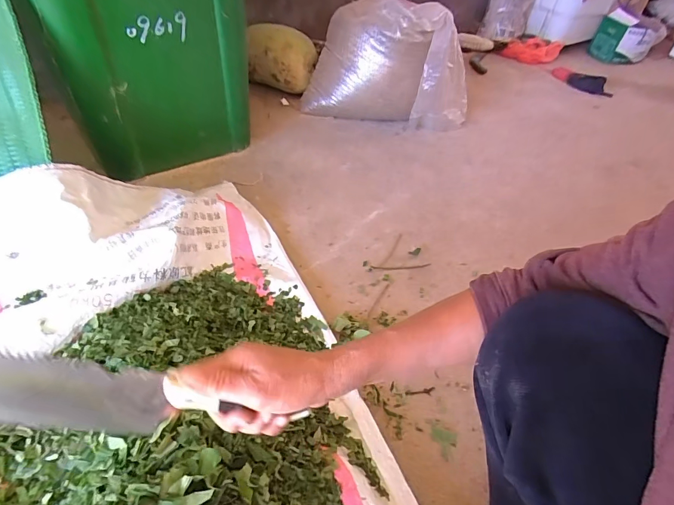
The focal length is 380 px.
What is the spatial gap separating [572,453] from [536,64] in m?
1.661

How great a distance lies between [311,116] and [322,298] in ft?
2.397

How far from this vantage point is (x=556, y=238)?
2.959 ft

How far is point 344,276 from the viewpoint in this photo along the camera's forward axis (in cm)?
77.8

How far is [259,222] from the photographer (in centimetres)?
85.1

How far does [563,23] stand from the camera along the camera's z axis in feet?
4.523

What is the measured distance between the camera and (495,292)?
1.164 feet

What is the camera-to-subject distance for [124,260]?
675mm

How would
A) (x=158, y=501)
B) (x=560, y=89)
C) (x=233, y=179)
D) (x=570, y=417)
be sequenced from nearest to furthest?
(x=570, y=417)
(x=158, y=501)
(x=233, y=179)
(x=560, y=89)

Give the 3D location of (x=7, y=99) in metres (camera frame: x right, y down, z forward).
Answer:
(-0.589, -0.272, 0.709)

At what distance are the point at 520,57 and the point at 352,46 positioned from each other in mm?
824

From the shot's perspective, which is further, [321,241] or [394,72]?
[394,72]

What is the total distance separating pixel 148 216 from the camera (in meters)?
0.736

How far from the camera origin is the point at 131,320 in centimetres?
59.8

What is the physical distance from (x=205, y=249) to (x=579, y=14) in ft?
5.022

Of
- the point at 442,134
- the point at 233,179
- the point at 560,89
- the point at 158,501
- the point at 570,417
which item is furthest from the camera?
the point at 560,89

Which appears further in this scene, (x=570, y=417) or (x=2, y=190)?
(x=2, y=190)

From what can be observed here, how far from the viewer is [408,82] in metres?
1.105

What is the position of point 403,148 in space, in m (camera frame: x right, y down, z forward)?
(0.209, -0.323, 1.176)

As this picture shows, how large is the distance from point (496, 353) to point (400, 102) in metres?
1.062

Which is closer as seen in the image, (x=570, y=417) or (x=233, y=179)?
(x=570, y=417)

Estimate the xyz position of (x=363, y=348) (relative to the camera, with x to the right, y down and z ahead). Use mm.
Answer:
(24, 86, 333)

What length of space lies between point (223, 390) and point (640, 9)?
2021 mm
